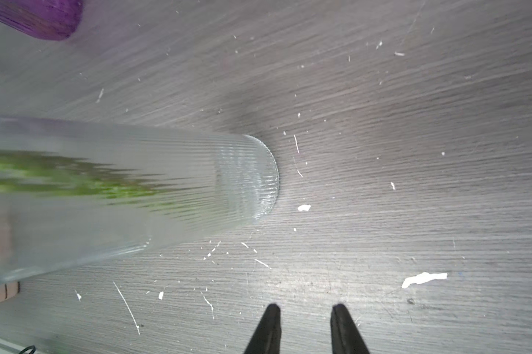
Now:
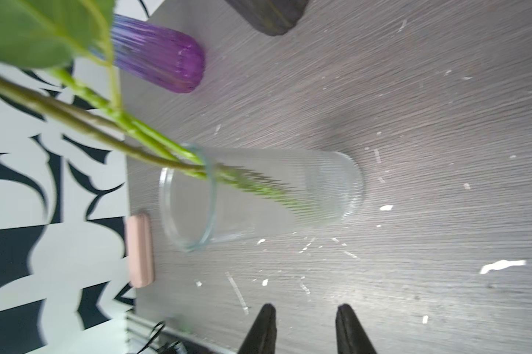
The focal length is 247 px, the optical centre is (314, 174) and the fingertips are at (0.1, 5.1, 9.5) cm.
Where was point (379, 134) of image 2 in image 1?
[299, 117]
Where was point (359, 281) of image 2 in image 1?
[270, 295]
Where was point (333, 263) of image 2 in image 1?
[241, 273]
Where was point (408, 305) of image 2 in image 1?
[323, 323]
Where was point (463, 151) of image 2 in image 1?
[391, 143]
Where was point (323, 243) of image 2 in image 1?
[230, 249]
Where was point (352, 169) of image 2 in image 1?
[266, 159]
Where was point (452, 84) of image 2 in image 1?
[383, 60]
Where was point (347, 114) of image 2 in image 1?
[262, 87]
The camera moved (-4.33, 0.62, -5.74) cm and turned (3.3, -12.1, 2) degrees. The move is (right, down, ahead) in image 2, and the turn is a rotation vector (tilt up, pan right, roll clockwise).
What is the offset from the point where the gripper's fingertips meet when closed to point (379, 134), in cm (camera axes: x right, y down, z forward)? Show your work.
Same point in image 1: (299, 117)
Lens distortion: small
Without the rotation = (299, 117) rotated by (-3.3, 12.1, -2) degrees = (350, 131)
Disparity in x = 350 - 379 = -29 px
Pixels from centre = 350 - 314 = 36 px
Depth = (focal length * move right - pixels from centre * move ahead) / disparity = (247 * (-4.33) - 36 * (-5.74)) / (-29) = (-1069.51 - (-206.64)) / (-29) = -862.87 / (-29) = 29.8 cm
Right of the camera: about 7.8 cm
Down from the camera: about -4.4 cm
Offset = (right, down, depth) - fingertips = (7.8, -4.4, 29.8) - (0.1, 5.1, 9.5) = (7.7, -9.5, 20.3) cm
Between the fingers? no
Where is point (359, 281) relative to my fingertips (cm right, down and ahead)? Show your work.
Same point in image 1: (270, 295)
Lens distortion: small
Without the rotation = (270, 295) rotated by (-3.3, 12.1, -2) degrees = (327, 312)
Disparity in x = 327 - 359 = -32 px
Pixels from centre = 327 - 314 = 13 px
Depth = (focal length * move right - pixels from centre * move ahead) / disparity = (247 * (-4.33) - 13 * (-5.74)) / (-32) = (-1069.51 - (-74.62)) / (-32) = -994.89 / (-32) = 31.1 cm
Right of the camera: about 5.7 cm
Down from the camera: about 12.6 cm
Offset = (right, down, depth) - fingertips = (5.7, 12.6, 31.1) - (0.1, 5.1, 9.5) = (5.6, 7.5, 21.6) cm
Between the fingers? no
